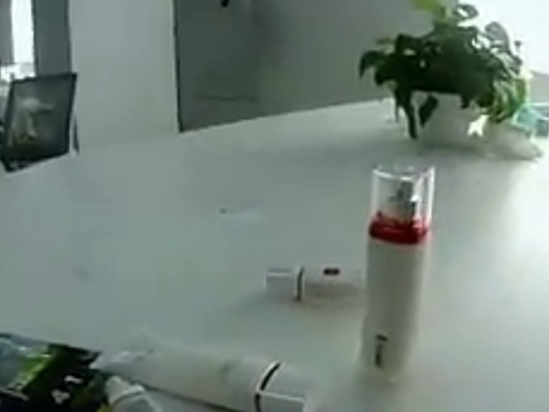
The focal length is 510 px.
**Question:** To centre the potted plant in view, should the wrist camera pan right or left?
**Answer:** right

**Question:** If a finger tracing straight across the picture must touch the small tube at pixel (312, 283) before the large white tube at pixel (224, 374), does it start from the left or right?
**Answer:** right

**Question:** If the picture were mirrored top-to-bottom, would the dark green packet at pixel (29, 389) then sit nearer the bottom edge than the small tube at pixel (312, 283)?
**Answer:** no

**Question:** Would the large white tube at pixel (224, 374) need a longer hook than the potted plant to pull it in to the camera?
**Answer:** no

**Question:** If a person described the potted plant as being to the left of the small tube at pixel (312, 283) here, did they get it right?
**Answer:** no

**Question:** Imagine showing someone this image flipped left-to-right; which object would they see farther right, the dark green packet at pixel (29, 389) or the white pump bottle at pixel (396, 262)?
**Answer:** the dark green packet

